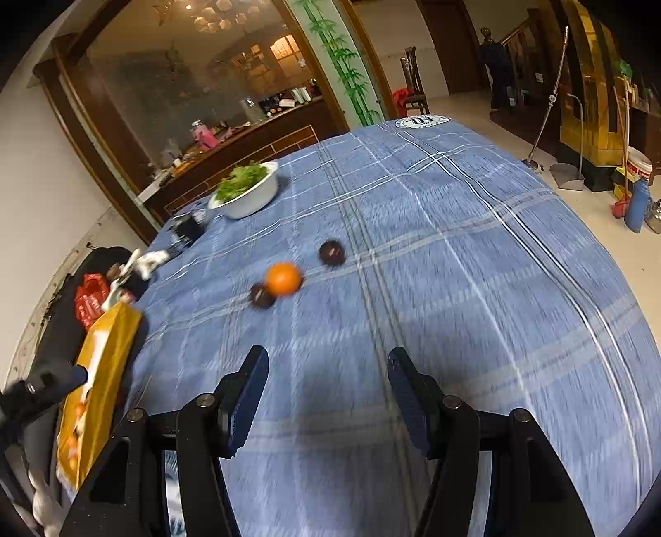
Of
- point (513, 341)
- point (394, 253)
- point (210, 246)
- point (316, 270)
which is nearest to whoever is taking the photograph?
point (513, 341)

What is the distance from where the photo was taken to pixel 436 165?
0.998 ft

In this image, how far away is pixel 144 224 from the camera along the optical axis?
141.8cm

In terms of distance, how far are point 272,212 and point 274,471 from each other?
365mm

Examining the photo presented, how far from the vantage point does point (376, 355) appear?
177 mm

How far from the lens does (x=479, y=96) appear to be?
261.0cm

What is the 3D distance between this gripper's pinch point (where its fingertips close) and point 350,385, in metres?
0.055

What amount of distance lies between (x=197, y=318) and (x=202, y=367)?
80 millimetres

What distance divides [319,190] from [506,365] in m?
0.358

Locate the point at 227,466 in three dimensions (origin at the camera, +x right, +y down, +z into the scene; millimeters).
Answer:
(-80, 145, 153)

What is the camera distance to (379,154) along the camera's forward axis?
39.3 centimetres

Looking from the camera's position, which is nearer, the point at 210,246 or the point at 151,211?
the point at 210,246

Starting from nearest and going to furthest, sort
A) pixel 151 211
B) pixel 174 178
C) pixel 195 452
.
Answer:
pixel 195 452, pixel 174 178, pixel 151 211

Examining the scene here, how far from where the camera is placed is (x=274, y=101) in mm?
954

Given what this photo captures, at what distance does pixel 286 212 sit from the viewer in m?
0.383

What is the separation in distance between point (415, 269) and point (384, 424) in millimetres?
131

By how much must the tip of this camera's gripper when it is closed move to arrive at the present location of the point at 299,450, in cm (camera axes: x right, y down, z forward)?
(-2.0, 7.7, 1.8)

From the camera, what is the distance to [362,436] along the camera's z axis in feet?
0.463

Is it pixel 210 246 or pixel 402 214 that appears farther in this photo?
pixel 210 246

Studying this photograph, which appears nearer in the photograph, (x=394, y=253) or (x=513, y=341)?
(x=513, y=341)

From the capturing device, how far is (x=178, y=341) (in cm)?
27.9

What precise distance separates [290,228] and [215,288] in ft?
0.431

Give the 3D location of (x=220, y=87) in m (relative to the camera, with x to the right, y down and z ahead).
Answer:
(-0.542, -1.011, 0.922)

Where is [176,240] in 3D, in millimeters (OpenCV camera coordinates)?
(-368, -110, 537)

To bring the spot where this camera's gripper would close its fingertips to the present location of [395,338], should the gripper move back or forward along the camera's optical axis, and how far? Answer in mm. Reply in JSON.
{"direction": "forward", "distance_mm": 51}

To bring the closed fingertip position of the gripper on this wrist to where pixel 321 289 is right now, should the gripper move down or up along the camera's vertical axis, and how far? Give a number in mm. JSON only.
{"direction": "up", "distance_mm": 32}

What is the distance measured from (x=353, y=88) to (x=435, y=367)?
128.2 cm
